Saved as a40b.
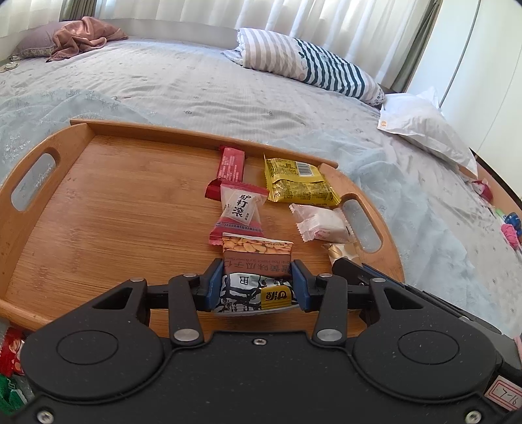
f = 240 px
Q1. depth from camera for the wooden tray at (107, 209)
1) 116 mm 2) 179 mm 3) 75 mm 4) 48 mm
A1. 2

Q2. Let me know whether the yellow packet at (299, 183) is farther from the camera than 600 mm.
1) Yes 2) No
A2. 2

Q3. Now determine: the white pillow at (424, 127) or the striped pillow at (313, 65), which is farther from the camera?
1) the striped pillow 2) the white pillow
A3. 1

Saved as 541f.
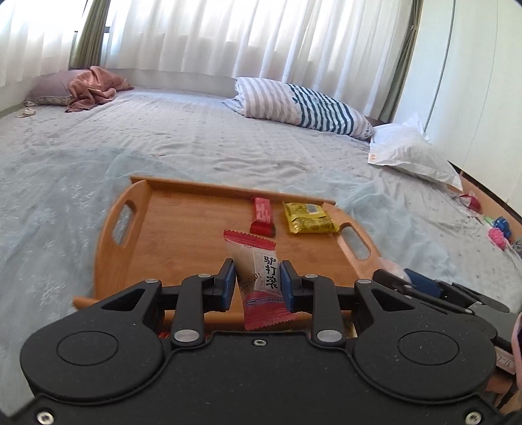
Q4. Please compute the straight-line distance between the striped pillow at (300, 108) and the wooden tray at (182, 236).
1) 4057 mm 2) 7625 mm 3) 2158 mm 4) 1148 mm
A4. 4

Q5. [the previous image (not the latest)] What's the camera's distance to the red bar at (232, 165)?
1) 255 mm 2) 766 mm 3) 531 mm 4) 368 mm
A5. 1

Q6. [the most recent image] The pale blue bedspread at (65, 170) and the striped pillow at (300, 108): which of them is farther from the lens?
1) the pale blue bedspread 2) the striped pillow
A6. 2

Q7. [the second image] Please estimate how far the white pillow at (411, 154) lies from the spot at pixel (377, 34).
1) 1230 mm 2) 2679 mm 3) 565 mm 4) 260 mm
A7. 1

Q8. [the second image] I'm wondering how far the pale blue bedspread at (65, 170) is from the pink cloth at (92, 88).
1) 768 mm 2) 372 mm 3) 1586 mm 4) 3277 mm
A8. 1

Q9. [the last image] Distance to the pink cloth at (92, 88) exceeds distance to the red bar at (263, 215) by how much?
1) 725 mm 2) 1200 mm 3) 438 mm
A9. 3

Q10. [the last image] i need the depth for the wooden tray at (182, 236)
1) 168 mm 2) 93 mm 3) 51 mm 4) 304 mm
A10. 4

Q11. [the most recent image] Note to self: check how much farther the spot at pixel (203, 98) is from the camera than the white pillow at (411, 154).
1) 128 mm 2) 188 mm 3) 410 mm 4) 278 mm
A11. 3

